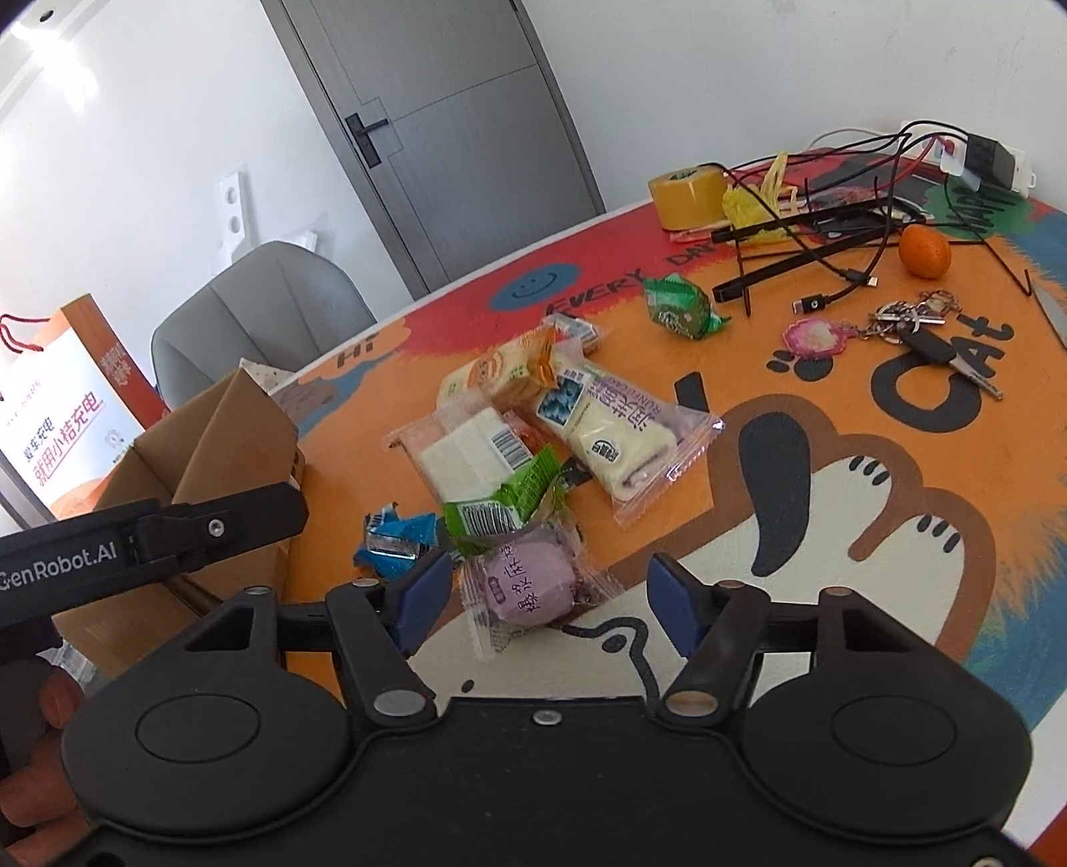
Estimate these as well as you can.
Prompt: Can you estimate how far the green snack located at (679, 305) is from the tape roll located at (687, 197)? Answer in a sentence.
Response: The tape roll located at (687, 197) and the green snack located at (679, 305) sit about 216 millimeters from each other.

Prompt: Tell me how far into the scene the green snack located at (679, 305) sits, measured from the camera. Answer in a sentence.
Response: The camera is separated from the green snack located at (679, 305) by 288 millimeters.

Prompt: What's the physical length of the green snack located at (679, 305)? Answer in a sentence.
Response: Measured end to end, the green snack located at (679, 305) is approximately 58 millimeters.

